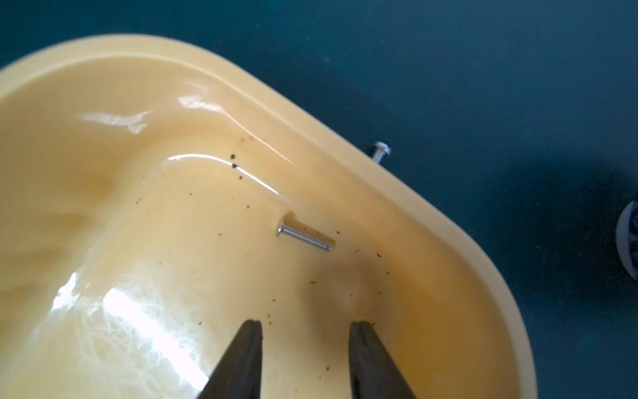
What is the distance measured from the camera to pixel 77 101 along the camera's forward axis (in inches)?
2.86

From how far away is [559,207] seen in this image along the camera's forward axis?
16.8 cm

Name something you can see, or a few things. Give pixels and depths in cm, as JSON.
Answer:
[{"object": "short screw", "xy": [300, 235], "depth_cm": 13.7}]

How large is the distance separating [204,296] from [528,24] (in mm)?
231

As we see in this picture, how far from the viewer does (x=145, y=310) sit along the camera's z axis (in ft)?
0.400

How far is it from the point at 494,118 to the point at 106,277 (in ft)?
0.693

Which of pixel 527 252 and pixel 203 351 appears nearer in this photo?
pixel 203 351

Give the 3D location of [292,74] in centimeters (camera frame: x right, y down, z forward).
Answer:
(-1.4, -6.1, 14.2)

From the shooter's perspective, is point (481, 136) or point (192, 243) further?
point (481, 136)

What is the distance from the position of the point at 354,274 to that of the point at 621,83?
0.655ft

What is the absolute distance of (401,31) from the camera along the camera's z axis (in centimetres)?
15.5

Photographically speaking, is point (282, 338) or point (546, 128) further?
point (546, 128)

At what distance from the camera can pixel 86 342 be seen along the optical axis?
0.117m

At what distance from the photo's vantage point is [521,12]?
0.561 feet

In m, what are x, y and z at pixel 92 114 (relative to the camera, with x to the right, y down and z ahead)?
(-0.069, -0.024, 0.079)

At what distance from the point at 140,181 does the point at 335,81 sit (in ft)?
0.347

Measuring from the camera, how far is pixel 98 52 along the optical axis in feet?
0.221

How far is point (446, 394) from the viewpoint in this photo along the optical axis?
0.113m
